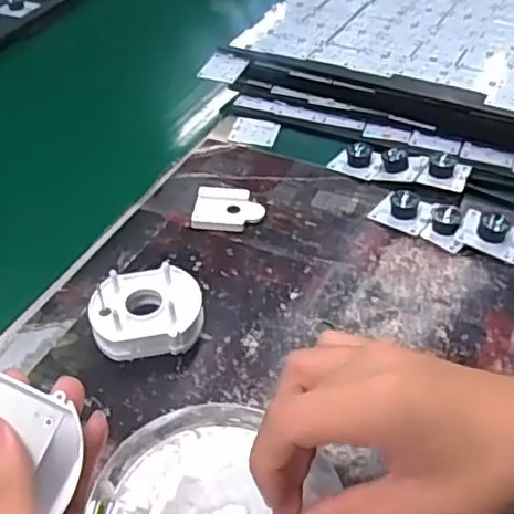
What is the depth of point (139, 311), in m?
0.416
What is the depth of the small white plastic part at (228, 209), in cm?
53.9
